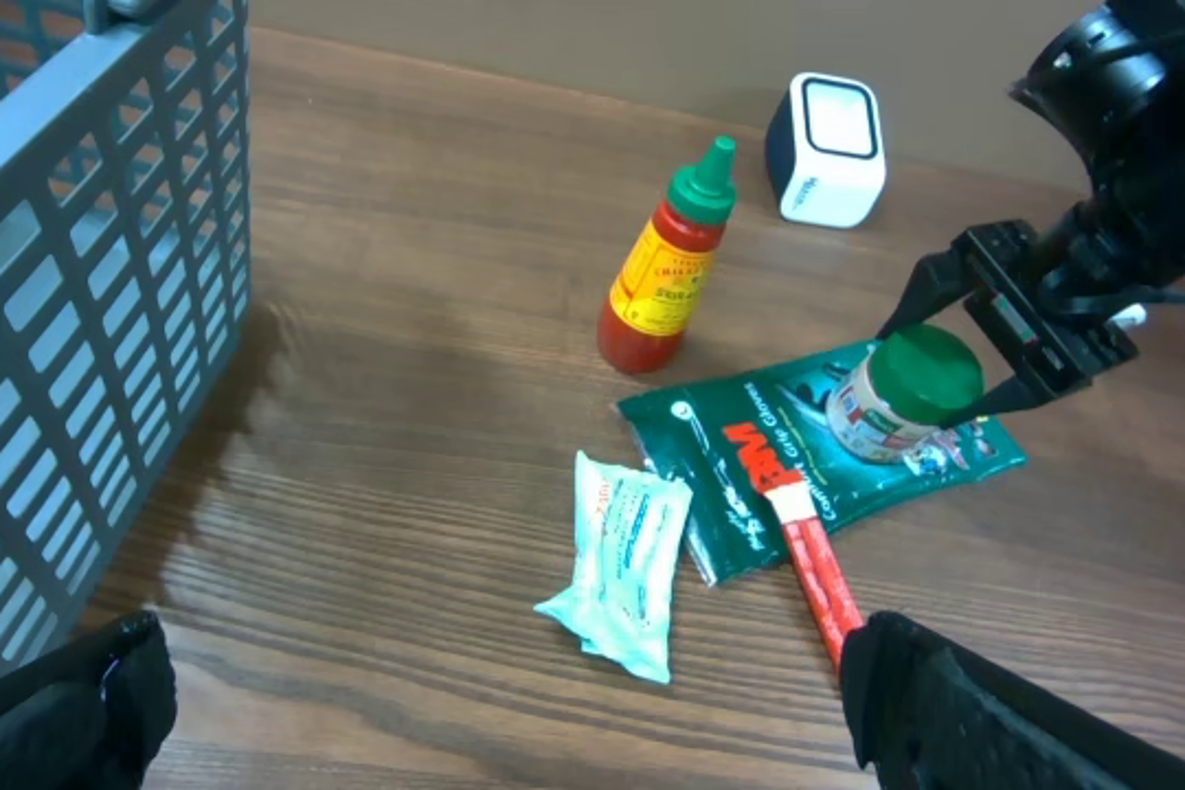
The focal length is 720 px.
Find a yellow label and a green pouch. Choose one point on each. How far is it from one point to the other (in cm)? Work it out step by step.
Yellow label: at (655, 295), depth ~ 46.9 cm
Green pouch: at (771, 398), depth ~ 51.9 cm
Gap in the image plane ~ 11.7 cm
Depth gap = 51.9 - 46.9 = 5.0 cm
Straight-line distance = sqrt(gap in the image plane**2 + depth gap**2) = sqrt(11.7**2 + 5.0**2) = 12.7 cm
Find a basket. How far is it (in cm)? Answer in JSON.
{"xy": [29, 123], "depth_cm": 18.7}
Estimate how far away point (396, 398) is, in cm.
48.1
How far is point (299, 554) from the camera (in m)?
0.408
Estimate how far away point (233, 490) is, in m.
0.423
